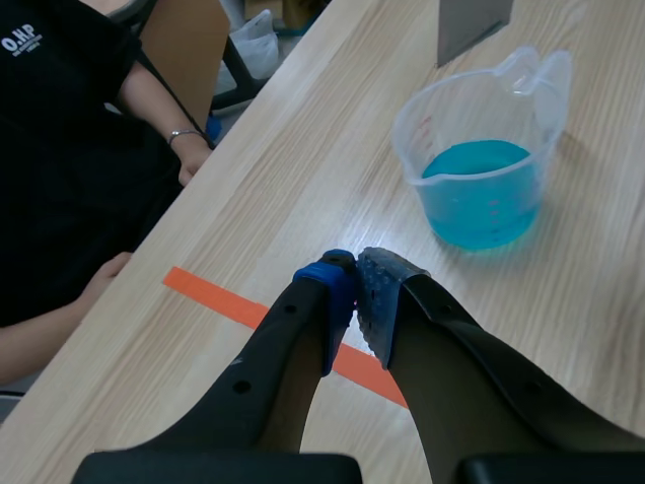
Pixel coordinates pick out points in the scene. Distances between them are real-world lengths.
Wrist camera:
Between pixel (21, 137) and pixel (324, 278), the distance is 0.552 meters.
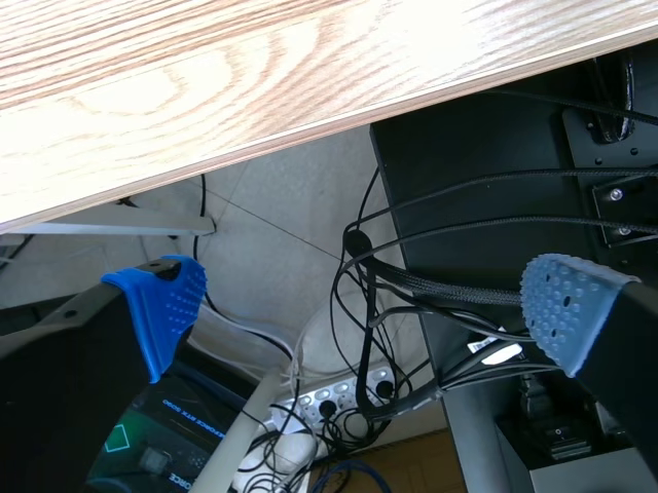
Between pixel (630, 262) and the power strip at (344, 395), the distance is 0.656 meters.
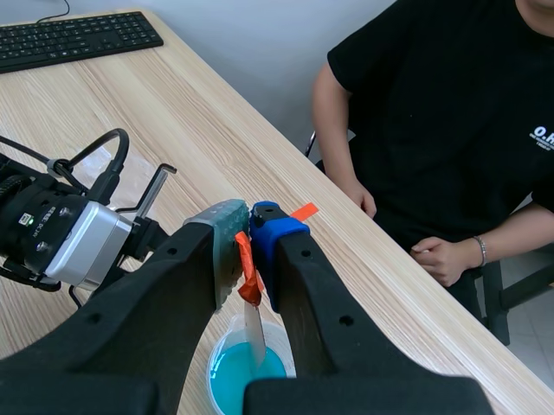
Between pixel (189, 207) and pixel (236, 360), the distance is 0.227 meters.
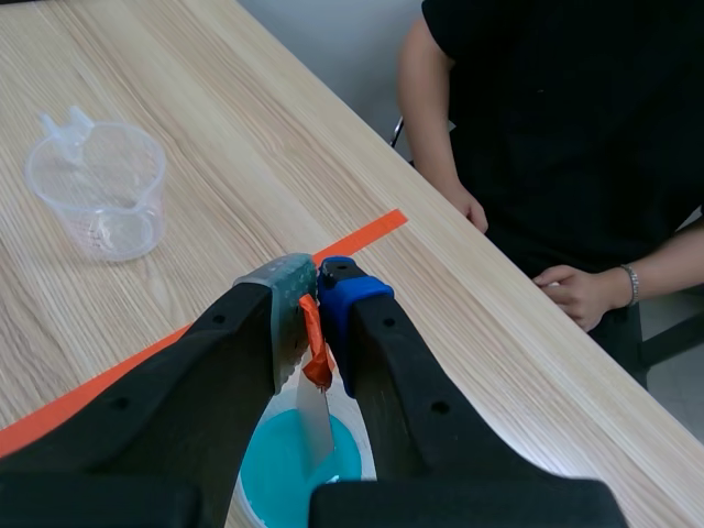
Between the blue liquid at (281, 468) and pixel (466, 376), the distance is 0.181 meters.
